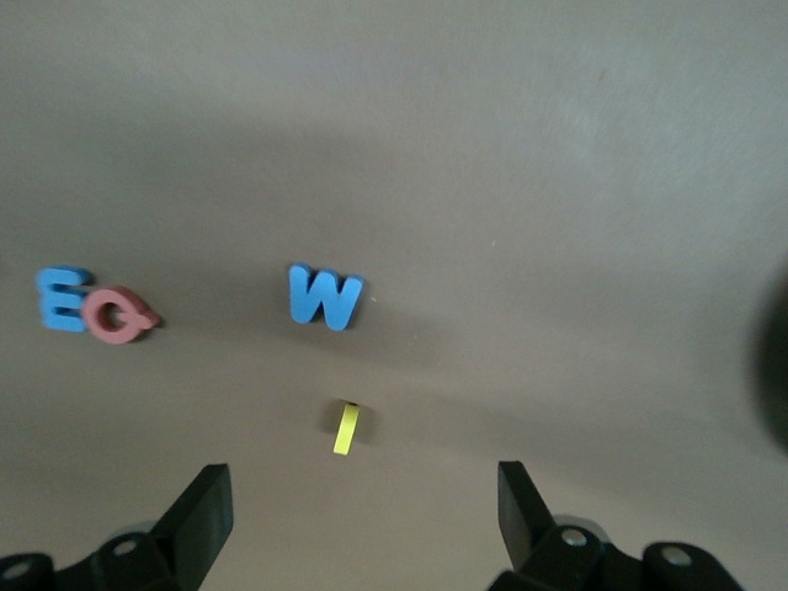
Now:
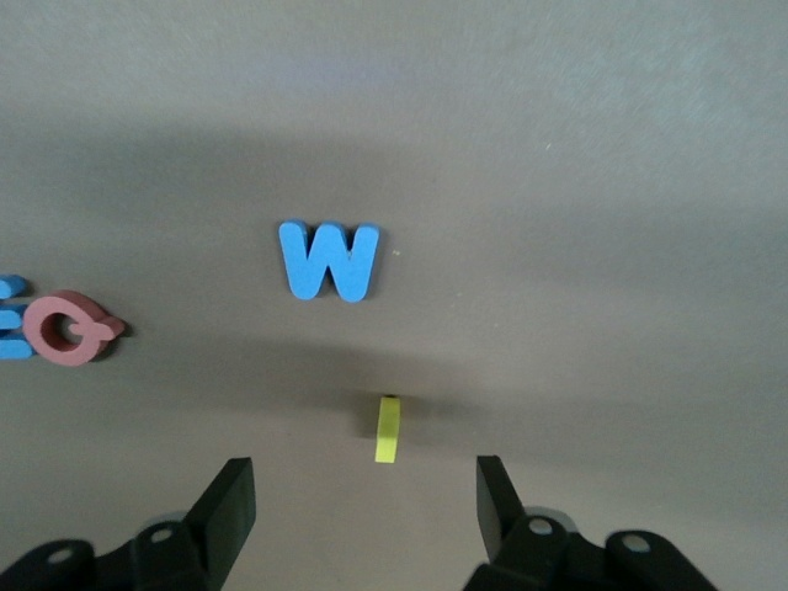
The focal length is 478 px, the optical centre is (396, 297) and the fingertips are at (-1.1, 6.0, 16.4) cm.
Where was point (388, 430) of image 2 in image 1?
[347, 429]
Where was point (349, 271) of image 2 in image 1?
[336, 308]
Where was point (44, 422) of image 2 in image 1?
[81, 384]
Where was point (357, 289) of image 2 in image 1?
[340, 322]
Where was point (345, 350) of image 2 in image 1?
[323, 364]
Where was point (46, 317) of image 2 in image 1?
[101, 304]
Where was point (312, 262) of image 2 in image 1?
[310, 297]
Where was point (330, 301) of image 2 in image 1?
[318, 326]
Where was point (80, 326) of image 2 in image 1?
[126, 315]
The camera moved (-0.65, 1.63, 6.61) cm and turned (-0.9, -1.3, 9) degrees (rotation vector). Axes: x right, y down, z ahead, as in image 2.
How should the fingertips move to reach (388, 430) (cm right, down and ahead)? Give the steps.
Same point in image 1: (347, 429)
Lens distortion: small
With the camera's turn undone = (347, 429) rotated by (0.9, 1.3, -9) degrees = (379, 426)
Shift in x = 379 − 388 = -9 px, too small to triangulate
Depth ≈ 20.2 cm
Right of the camera = (x − centre x) × depth ÷ focal length = (388 − 396) × 20.2 ÷ 478 = -0.3 cm
Down from the camera = (y − centre y) × depth ÷ focal length = (430 − 297) × 20.2 ÷ 478 = 5.6 cm
From the fingertips = (right, down, depth) − fingertips = (-0.3, 5.6, 20.2) − (-1.1, 6.0, 16.4) = (0.8, -0.4, 3.8) cm
Is that point where the fingertips would close? no
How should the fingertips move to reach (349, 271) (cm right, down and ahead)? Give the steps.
Same point in image 1: (336, 308)
Lens distortion: small
With the camera's turn undone = (336, 308) rotated by (0.9, 1.3, -9) degrees = (349, 309)
Shift in y = 309 − 271 = 38 px
Pixels from centre = 309 − 297 = 12 px
Depth = (focal length × move down − pixels from centre × move ahead) ÷ shift = (478 × 1.63 − 12 × 6.61) ÷ 38 = (779.14 − 79.32) ÷ 38 = 699.82 ÷ 38 = 18.4 cm
Right of the camera = (x − centre x) × depth ÷ focal length = (349 − 396) × 18.4 ÷ 478 = -1.8 cm
Down from the camera = (y − centre y) × depth ÷ focal length = (271 − 297) × 18.4 ÷ 478 = -1.0 cm
From the fingertips = (right, down, depth) − fingertips = (-1.8, -1.0, 18.4) − (-1.1, 6.0, 16.4) = (-0.7, -7.0, 2.0) cm
Is that point where the fingertips would close? no
